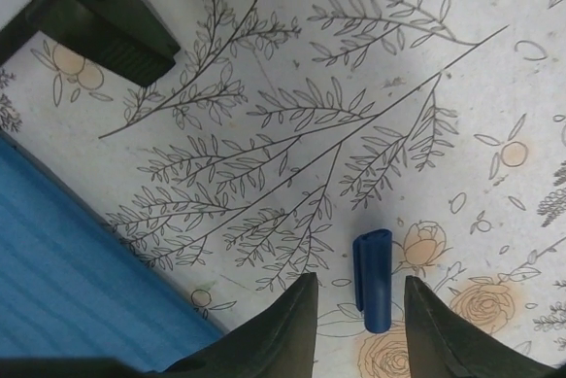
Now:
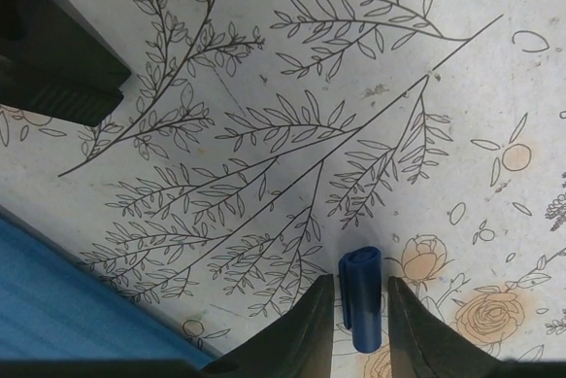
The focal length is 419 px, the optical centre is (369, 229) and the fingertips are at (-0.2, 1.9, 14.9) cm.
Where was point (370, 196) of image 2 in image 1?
[380, 180]
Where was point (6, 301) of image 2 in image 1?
[34, 248]
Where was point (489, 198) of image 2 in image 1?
[488, 191]
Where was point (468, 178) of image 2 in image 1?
[470, 170]
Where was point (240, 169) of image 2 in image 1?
[265, 145]
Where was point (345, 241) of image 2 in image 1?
[353, 221]
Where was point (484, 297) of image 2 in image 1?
[478, 288]
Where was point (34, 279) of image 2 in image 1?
[63, 230]
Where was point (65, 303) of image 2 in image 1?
[88, 257]
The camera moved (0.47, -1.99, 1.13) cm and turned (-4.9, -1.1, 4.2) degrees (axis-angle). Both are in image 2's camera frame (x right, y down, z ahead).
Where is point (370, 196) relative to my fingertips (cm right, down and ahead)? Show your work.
In image 1: (380, 180)
Lens distortion: small
With the camera's turn undone = (380, 180) rotated by (4.9, 1.1, -4.2) degrees = (383, 142)
Shift in y = 142 − 196 = -54 px
Pixels from centre = 142 − 229 = -87 px
Depth = (focal length × move down − pixels from centre × move ahead) ÷ shift = (419 × (-1.99) − (-87) × 1.13) ÷ (-54) = (-833.81 − (-98.31)) ÷ (-54) = -735.5 ÷ (-54) = 13.6 cm
Right of the camera = (x − centre x) × depth ÷ focal length = (370 − 369) × 13.6 ÷ 419 = 0.0 cm
Down from the camera = (y − centre y) × depth ÷ focal length = (196 − 229) × 13.6 ÷ 419 = -1.1 cm
From the fingertips = (right, down, depth) − fingertips = (0.0, -1.1, 13.6) − (-0.2, 1.9, 14.9) = (0.2, -3.0, -1.3) cm
Between the fingers? no
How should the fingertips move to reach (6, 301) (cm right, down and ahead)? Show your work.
In image 1: (34, 248)
Lens distortion: small
With the camera's turn undone = (34, 248) rotated by (4.9, 1.1, -4.2) degrees = (49, 236)
Shift in y = 236 − 301 = -65 px
Pixels from centre = 236 − 229 = 7 px
Depth = (focal length × move down − pixels from centre × move ahead) ÷ shift = (419 × (-1.99) − 7 × 1.13) ÷ (-65) = (-833.81 − 7.91) ÷ (-65) = -841.72 ÷ (-65) = 12.9 cm
Right of the camera ≈ -11.3 cm
Down from the camera ≈ 2.3 cm
From the fingertips = (right, down, depth) − fingertips = (-11.3, 2.3, 12.9) − (-0.2, 1.9, 14.9) = (-11.1, 0.4, -2.0) cm
Between the fingers? no
